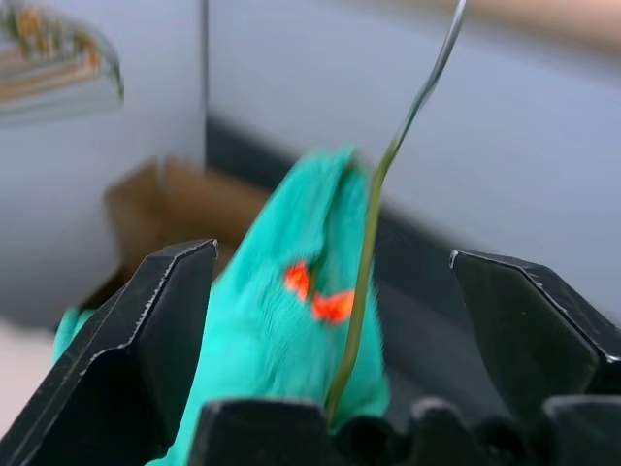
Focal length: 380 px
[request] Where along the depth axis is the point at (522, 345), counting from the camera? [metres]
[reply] Approx. 0.075 metres.
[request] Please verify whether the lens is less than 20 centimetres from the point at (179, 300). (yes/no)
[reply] Yes.
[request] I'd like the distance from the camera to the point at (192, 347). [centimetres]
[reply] Approx. 8.2 centimetres.
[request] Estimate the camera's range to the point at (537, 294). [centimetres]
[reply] Approx. 7.1 centimetres.
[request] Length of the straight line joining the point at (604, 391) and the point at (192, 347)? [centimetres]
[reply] Approx. 7.5 centimetres.
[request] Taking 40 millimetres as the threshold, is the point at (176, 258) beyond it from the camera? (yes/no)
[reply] Yes.
